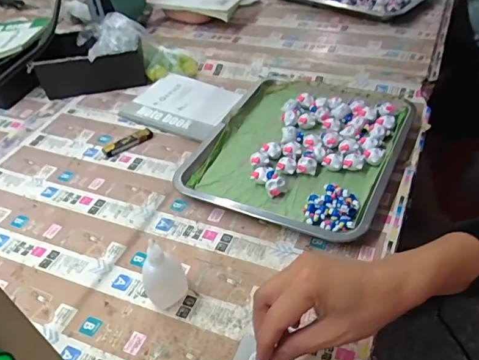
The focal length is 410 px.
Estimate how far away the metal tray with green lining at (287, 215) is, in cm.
58.5
